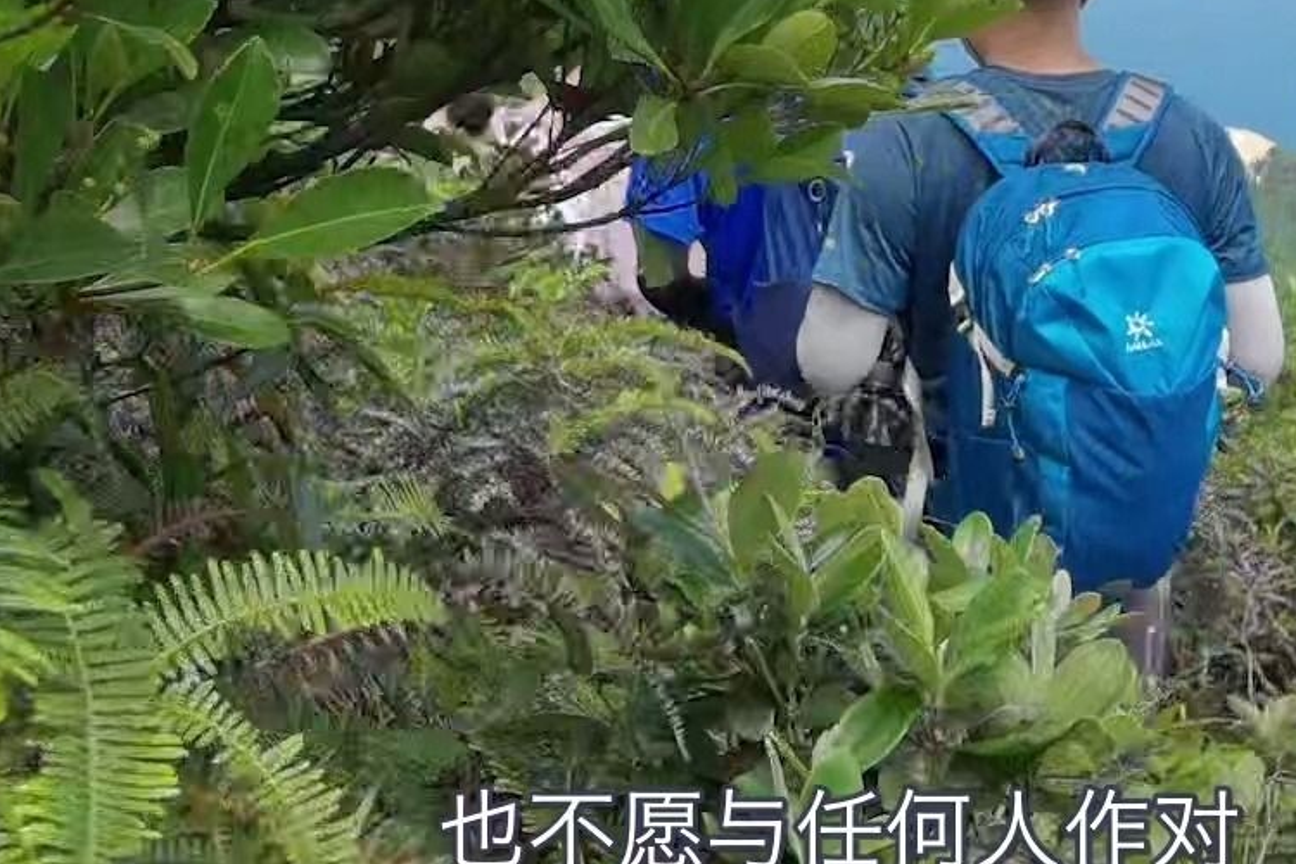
The physical width of the blue t-shirt comes out to 47 cm.
Measured end to end, the blue backpack @ (1080, 341) is approximately 49 cm.
The hiker with blue backpack @ (1049, 251) appears at a camera distance of 266 cm.
